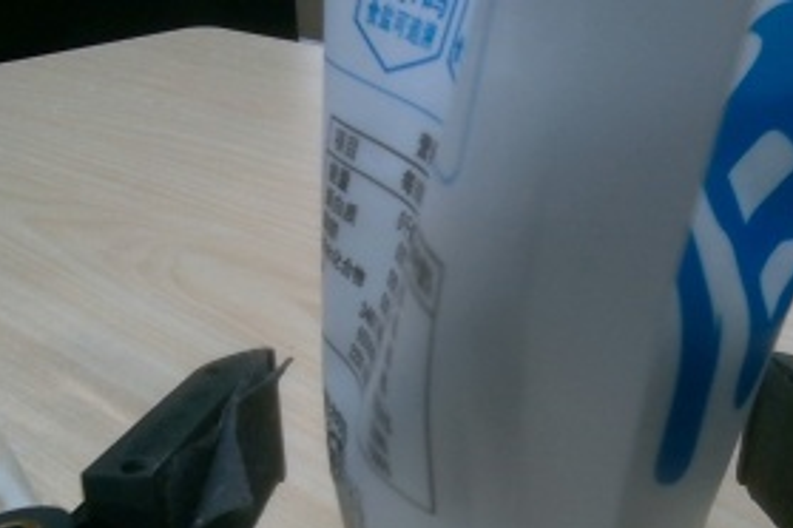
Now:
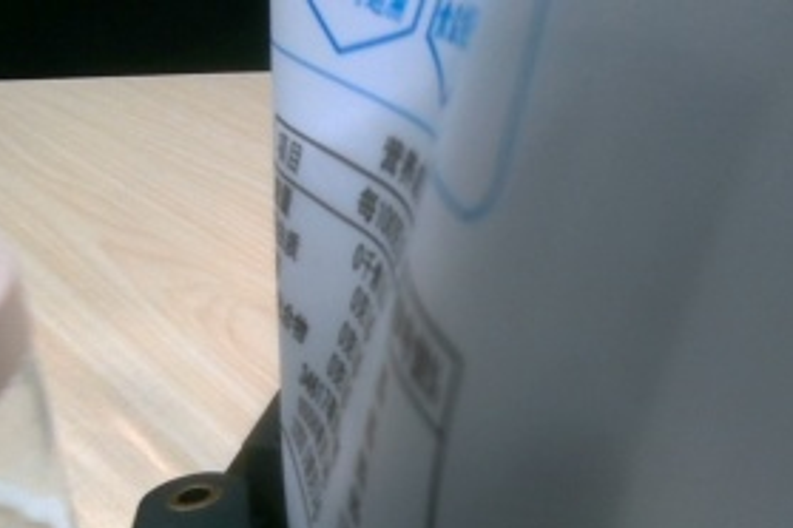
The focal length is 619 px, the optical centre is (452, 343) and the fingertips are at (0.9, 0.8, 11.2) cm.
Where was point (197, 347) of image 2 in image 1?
[142, 299]
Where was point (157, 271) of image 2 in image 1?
[90, 235]
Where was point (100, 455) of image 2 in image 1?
[52, 419]
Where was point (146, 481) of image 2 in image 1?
[105, 434]
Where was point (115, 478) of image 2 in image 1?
[71, 437]
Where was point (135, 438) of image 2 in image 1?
[87, 396]
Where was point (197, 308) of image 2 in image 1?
[137, 262]
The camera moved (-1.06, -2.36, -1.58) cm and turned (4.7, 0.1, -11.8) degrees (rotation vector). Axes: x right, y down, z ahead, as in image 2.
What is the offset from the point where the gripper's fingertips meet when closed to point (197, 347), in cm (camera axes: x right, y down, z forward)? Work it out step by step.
Match in image 1: (142, 299)
Lens distortion: small
Corrected for the turn = (142, 299) rotated by (-4.7, -0.1, 11.8) degrees = (153, 287)
Shift in y = 287 − 347 = -60 px
Pixels from centre = 287 − 343 = -56 px
Depth = (focal length × move down − pixels from centre × move ahead) ÷ shift = (619 × (-2.36) − (-56) × (-1.58)) ÷ (-60) = (-1460.84 − 88.48) ÷ (-60) = -1549.32 ÷ (-60) = 25.8 cm
Right of the camera = (x − centre x) × depth ÷ focal length = (197 − 452) × 25.8 ÷ 619 = -10.6 cm
Down from the camera = (y − centre y) × depth ÷ focal length = (347 − 343) × 25.8 ÷ 619 = 0.2 cm
From the fingertips = (right, down, depth) − fingertips = (-10.6, 0.2, 25.8) − (0.9, 0.8, 11.2) = (-11.5, -0.6, 14.6) cm
Between the fingers? no
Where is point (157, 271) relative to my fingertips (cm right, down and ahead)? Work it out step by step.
Match in image 1: (90, 235)
Lens distortion: small
Corrected for the turn = (90, 235) rotated by (-4.7, -0.1, 11.8) degrees = (118, 216)
Shift in y = 216 − 271 = -55 px
Pixels from centre = 216 − 343 = -127 px
Depth = (focal length × move down − pixels from centre × move ahead) ÷ shift = (619 × (-2.36) − (-127) × (-1.58)) ÷ (-55) = (-1460.84 − 200.66) ÷ (-55) = -1661.5 ÷ (-55) = 30.2 cm
Right of the camera = (x − centre x) × depth ÷ focal length = (157 − 452) × 30.2 ÷ 619 = -14.4 cm
Down from the camera = (y − centre y) × depth ÷ focal length = (271 − 343) × 30.2 ÷ 619 = -3.5 cm
From the fingertips = (right, down, depth) − fingertips = (-14.4, -3.5, 30.2) − (0.9, 0.8, 11.2) = (-15.3, -4.3, 19.0) cm
Between the fingers? no
